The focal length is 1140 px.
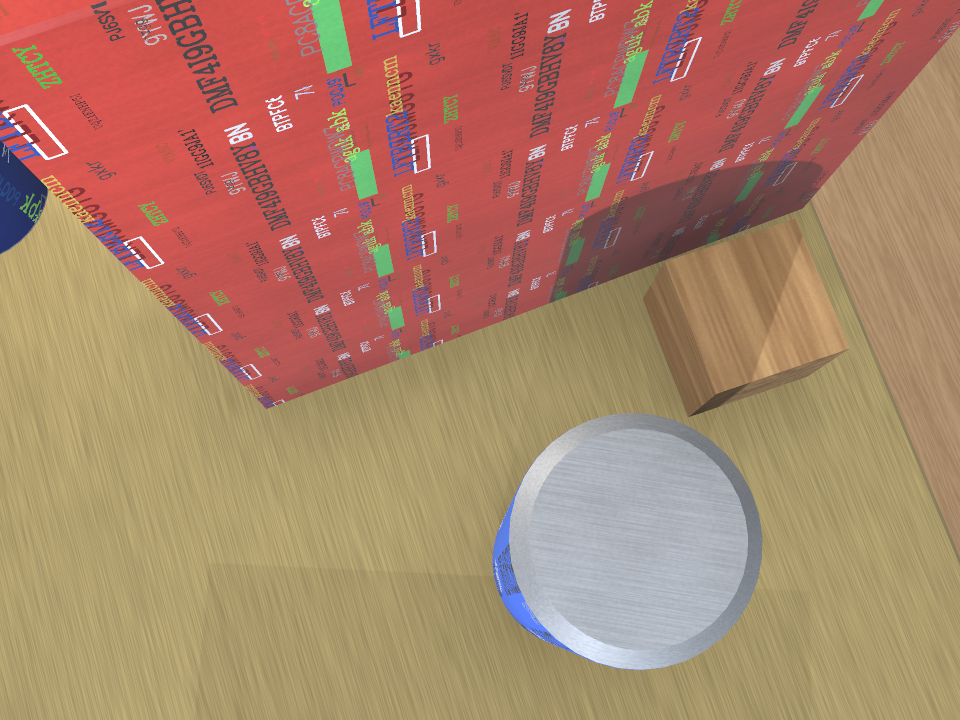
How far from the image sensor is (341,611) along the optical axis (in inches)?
14.17

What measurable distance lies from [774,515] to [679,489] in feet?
0.477

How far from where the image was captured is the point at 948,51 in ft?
4.340

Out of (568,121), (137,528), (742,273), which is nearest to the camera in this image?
(568,121)

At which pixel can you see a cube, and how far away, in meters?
(743, 317), 0.338 meters

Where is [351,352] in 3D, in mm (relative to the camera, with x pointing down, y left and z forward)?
(-2, 39, 344)

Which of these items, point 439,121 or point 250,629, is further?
point 250,629

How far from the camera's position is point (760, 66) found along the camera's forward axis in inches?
9.55

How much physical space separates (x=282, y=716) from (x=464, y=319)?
0.136 metres

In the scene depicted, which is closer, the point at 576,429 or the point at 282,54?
the point at 282,54

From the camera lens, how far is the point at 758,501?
14.54 inches

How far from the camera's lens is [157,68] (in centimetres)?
15.5

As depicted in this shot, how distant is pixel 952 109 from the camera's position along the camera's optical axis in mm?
1307

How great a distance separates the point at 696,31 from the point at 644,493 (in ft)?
0.302

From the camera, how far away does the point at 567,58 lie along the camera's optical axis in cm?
20.2

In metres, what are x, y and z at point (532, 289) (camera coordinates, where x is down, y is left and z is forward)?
(-0.022, -0.016, 0.354)

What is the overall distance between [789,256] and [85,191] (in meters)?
0.224

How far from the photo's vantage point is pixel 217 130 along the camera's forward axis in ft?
0.585
